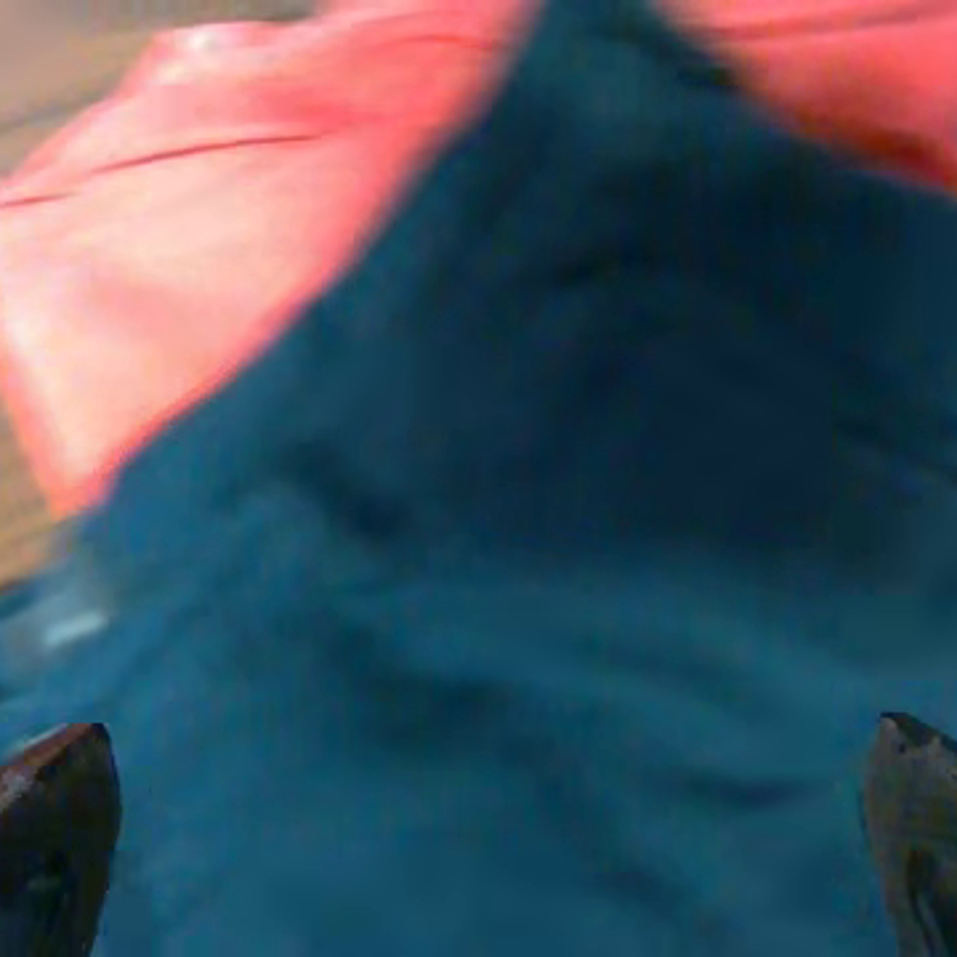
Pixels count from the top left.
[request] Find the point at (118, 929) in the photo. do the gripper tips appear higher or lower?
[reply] In the photo, the gripper tips appear higher than the point at (118, 929).
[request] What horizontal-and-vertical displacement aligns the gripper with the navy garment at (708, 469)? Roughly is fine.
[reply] Right by 4 centimetres / up by 1 centimetre.
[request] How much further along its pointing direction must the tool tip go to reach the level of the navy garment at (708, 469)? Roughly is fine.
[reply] About 8 centimetres.
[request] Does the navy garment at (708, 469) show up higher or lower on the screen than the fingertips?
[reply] In the camera image, the navy garment at (708, 469) appears higher than the fingertips.
